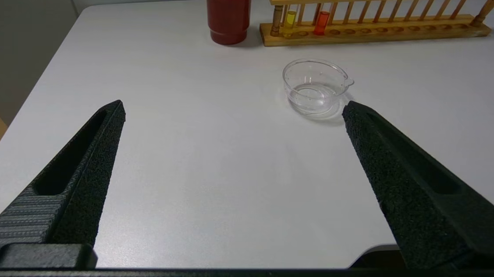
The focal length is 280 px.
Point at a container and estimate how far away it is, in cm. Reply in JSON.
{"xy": [318, 81], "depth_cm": 43.4}
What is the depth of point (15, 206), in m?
0.071
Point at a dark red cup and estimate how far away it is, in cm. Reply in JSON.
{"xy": [230, 26], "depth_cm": 49.1}
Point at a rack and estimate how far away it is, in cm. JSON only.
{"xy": [439, 26], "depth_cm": 51.1}
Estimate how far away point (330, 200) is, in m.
0.298
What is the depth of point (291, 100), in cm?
40.2
